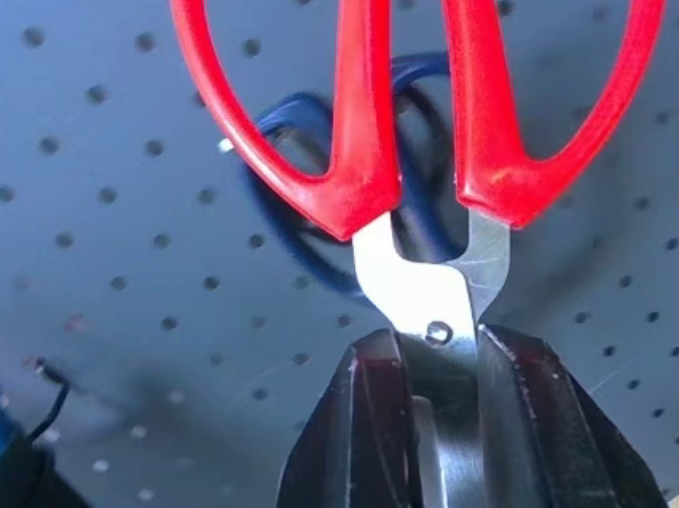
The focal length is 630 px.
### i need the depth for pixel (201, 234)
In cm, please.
23.2 cm

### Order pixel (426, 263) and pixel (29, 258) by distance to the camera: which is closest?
Pixel (426, 263)

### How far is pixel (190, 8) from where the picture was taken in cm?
10.6 cm

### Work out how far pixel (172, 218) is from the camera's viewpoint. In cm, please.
22.9 cm

